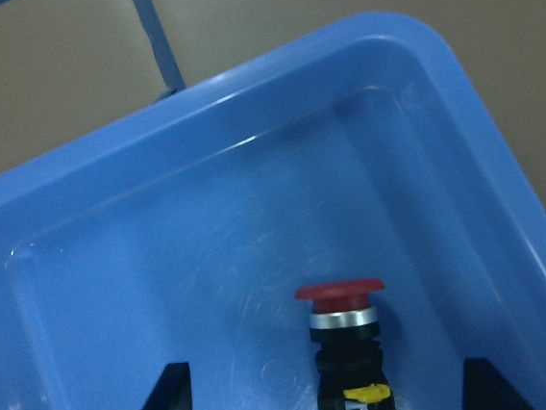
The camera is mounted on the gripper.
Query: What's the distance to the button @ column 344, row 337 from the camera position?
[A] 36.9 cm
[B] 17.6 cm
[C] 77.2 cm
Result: [B]
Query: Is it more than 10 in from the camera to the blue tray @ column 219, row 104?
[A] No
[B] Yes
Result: [A]
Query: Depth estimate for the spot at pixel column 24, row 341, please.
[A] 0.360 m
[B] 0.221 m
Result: [B]
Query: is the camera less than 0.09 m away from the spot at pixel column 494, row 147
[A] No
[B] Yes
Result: [A]
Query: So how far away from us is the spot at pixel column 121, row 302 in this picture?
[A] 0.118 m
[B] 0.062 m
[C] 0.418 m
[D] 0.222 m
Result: [D]
